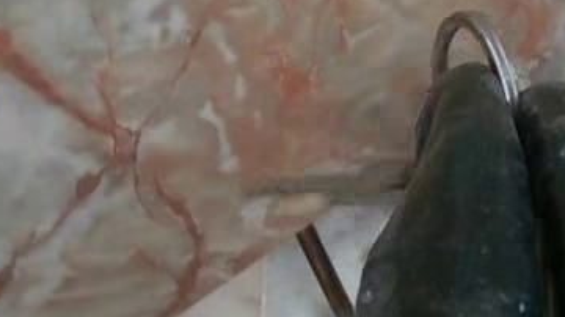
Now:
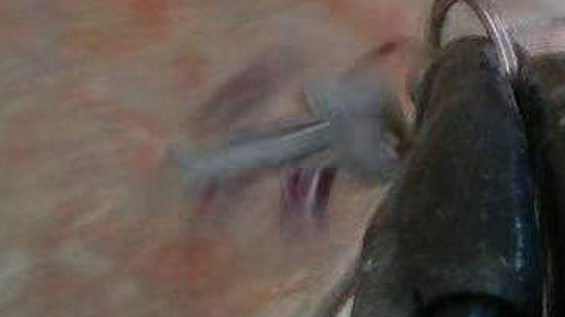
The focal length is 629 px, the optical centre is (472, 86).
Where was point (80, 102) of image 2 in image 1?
out of view
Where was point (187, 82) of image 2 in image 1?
out of view
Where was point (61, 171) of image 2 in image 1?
out of view
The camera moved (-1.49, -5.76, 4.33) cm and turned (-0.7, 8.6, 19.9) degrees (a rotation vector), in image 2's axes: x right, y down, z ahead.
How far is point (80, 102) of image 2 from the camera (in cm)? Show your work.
In image 1: out of view, so can't triangulate
Depth by eye ≈ 30.8 cm
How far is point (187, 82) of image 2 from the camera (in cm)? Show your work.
In image 1: out of view, so can't triangulate
Depth by eye ≈ 35.7 cm
